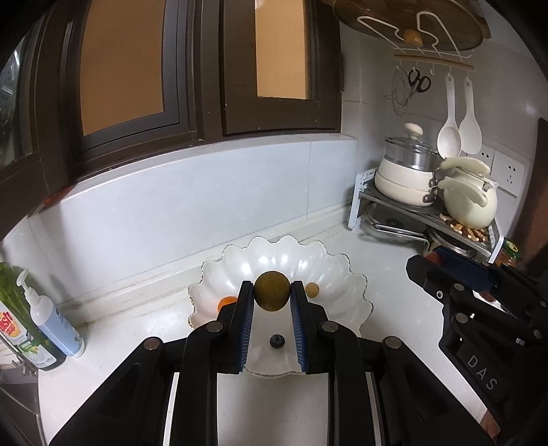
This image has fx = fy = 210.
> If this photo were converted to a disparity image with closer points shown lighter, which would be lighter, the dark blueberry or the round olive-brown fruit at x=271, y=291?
the round olive-brown fruit
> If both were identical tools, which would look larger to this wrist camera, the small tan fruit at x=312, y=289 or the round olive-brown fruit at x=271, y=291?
the round olive-brown fruit
